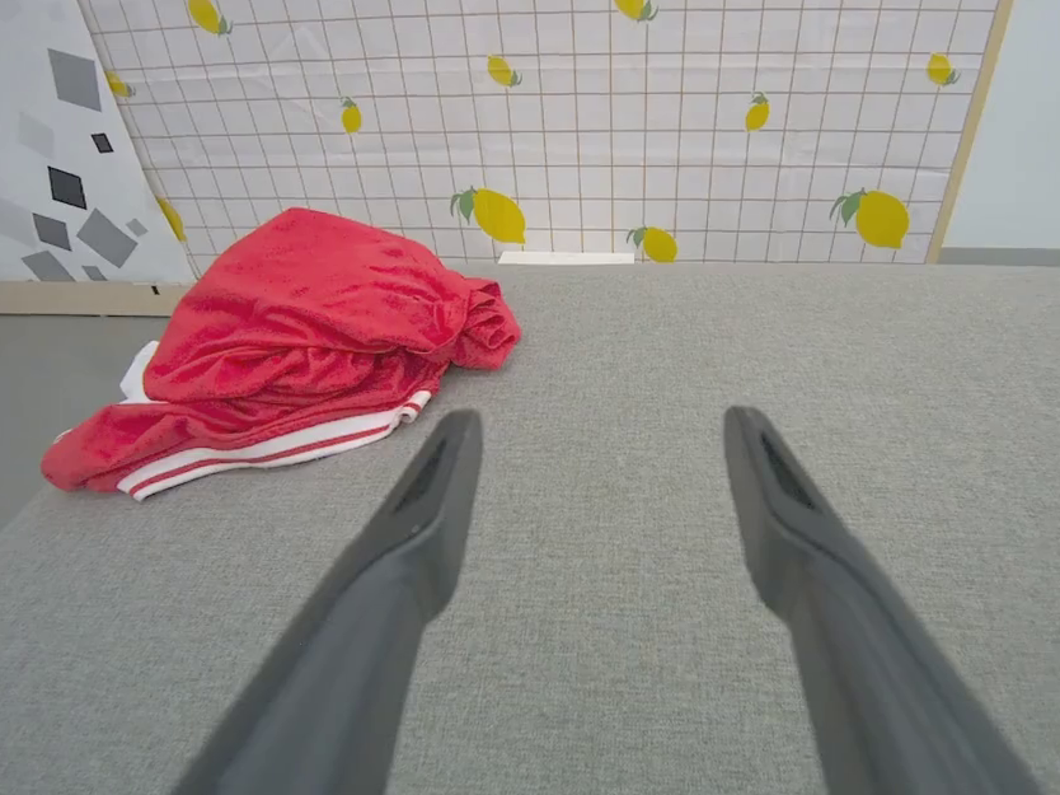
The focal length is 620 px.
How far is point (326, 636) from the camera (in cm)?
6.5
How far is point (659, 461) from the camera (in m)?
0.29
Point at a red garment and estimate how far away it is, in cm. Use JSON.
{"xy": [322, 326], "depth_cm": 30.1}
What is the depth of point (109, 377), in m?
1.02
